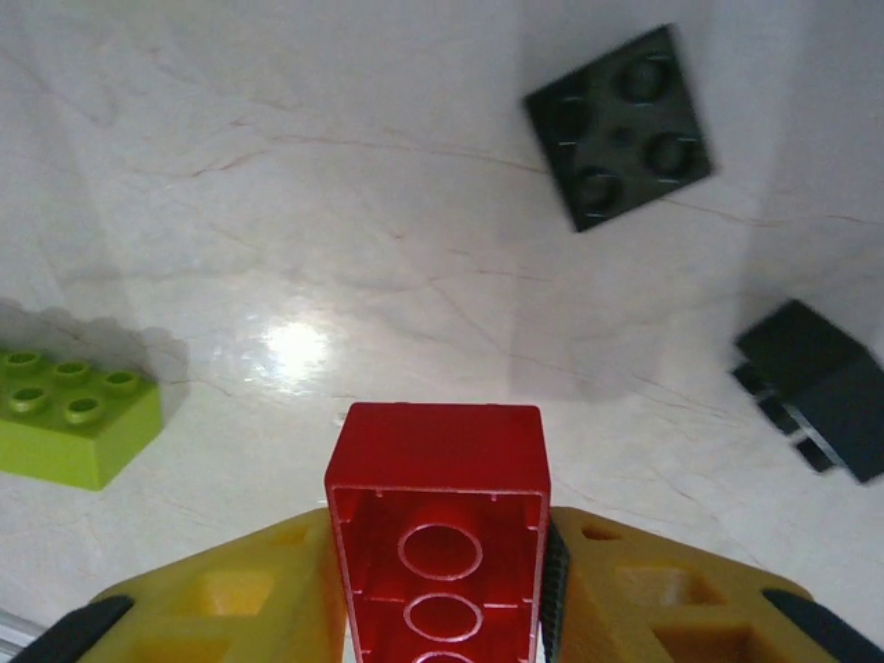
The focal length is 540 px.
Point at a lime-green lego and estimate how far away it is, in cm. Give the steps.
Position in the image: (75, 421)
Endpoints: (61, 482), (86, 363)
Size in pixels = √((86 - 61)² + (482 - 363)²) = 122 px
Physical size ≈ 3.6 cm
Distance = focal length × physical size / size in pixels = 540 × 3.6 / 122 = 15.9 cm
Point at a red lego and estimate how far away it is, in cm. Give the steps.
Position in the image: (437, 489)
Endpoints: (336, 533), (544, 533)
Size in pixels = 544 - 336 = 208 px
Physical size ≈ 3.0 cm
Distance = focal length × physical size / size in pixels = 540 × 3.0 / 208 = 7.8 cm
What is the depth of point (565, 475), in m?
0.170
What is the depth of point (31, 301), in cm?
16.7
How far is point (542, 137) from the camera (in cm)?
11.2
